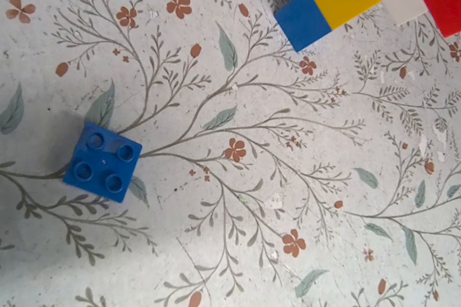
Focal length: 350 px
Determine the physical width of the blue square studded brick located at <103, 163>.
3.1cm
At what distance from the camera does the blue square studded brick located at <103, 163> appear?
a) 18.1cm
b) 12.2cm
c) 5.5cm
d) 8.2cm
a
